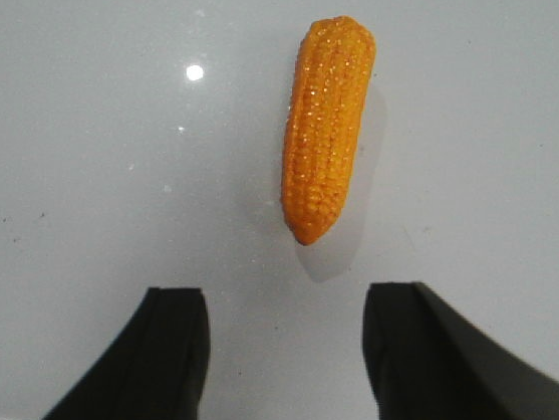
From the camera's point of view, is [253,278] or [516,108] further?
[516,108]

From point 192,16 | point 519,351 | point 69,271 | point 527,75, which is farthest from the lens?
point 192,16

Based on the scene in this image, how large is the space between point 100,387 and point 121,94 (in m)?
0.278

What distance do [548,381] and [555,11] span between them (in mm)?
333

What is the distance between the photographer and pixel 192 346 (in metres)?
0.093

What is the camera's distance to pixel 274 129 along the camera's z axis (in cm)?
31.6

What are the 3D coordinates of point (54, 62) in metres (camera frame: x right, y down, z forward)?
(-0.153, -0.100, 0.334)

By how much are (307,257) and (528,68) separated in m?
0.189

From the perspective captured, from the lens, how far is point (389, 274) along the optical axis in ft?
0.947

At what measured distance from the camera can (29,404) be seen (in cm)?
27.8

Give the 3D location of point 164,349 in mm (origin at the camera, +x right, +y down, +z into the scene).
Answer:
(-20, 24, 88)

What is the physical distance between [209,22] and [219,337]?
210mm

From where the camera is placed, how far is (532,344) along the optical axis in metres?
0.277

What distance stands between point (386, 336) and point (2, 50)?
0.348m

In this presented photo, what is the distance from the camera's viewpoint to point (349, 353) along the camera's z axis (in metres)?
0.279

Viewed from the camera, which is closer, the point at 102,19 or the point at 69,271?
the point at 69,271

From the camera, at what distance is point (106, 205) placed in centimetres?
30.6

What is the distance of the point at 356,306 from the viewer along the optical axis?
0.934ft

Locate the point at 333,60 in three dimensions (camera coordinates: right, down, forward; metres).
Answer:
(0.031, -0.084, 0.276)

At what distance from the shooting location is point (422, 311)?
0.101 metres

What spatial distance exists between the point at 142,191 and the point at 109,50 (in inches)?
4.17

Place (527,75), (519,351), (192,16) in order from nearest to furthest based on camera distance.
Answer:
(519,351) < (527,75) < (192,16)

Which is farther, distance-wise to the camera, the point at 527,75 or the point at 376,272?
the point at 527,75
